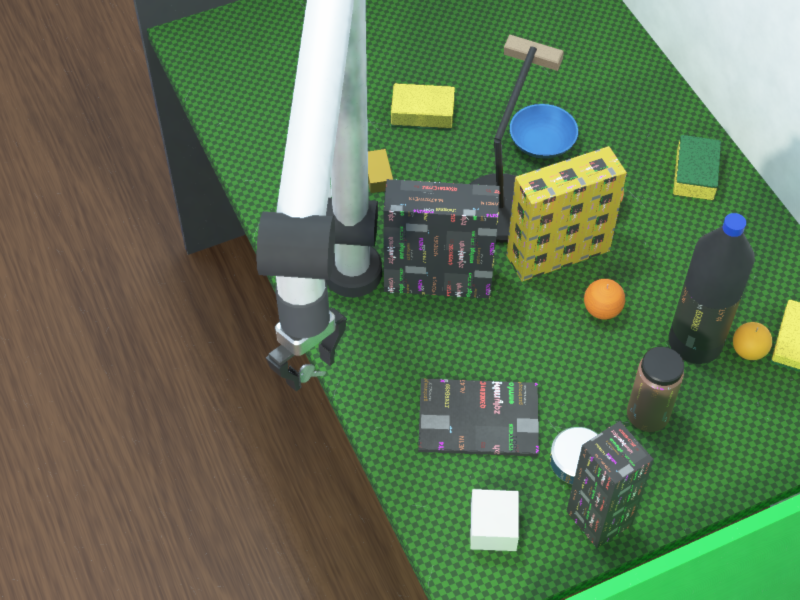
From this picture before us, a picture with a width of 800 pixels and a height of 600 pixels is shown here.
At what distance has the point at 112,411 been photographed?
116.14 inches

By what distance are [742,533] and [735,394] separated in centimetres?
38.0

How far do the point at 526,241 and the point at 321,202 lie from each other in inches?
27.25

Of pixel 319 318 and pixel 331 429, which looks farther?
pixel 331 429

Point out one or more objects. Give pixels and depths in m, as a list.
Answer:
- jar (655, 389): 2.006 m
- bowl (543, 130): 2.457 m

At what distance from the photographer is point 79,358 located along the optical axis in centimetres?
302.6

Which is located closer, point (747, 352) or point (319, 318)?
point (319, 318)

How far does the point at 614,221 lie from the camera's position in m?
2.24

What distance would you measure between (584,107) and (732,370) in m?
0.59

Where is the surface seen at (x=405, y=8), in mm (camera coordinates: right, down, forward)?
(11, -560, 2639)

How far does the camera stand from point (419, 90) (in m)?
2.46

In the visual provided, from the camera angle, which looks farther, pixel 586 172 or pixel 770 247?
pixel 770 247

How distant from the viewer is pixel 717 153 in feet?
7.82

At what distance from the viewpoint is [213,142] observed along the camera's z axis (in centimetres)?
244.3

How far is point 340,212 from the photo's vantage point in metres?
2.11

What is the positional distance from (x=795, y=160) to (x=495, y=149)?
528 mm

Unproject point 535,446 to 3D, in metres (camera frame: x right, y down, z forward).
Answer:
(0.206, 0.223, 2.087)

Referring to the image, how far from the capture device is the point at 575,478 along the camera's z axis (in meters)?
1.94
